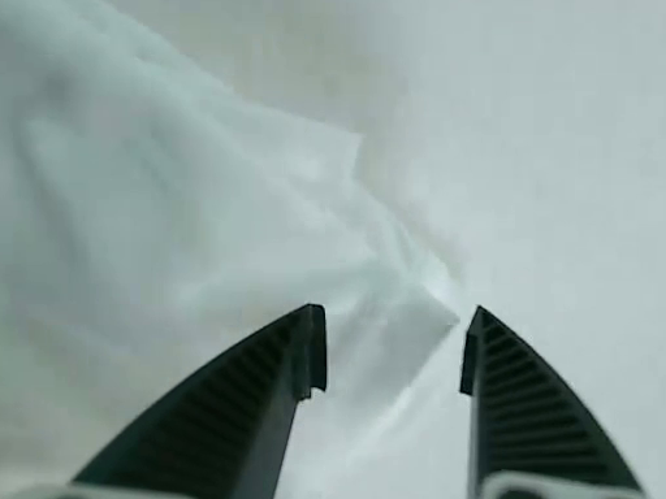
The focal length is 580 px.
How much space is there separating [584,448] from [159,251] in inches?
4.66

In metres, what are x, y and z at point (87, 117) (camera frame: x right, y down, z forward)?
(-0.063, -0.034, 0.154)

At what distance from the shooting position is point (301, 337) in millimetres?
122

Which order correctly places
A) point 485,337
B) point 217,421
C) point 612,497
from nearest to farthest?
point 612,497, point 217,421, point 485,337

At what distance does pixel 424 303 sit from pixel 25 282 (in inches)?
4.46

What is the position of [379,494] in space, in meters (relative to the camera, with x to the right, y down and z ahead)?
(0.015, 0.081, 0.196)

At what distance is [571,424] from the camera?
3.59 inches

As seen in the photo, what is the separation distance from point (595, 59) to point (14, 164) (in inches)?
6.08

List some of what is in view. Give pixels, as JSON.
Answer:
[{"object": "white shirt", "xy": [380, 345]}]

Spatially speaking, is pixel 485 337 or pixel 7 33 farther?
pixel 7 33

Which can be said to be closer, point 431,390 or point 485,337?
point 485,337

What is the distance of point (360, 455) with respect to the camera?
0.19 m

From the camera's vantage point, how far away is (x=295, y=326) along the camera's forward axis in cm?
12.5

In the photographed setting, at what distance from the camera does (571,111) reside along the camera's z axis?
154mm

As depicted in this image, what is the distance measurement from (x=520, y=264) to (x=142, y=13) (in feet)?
0.40

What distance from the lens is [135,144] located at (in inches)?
6.17

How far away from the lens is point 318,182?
0.524ft

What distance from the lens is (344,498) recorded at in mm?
197
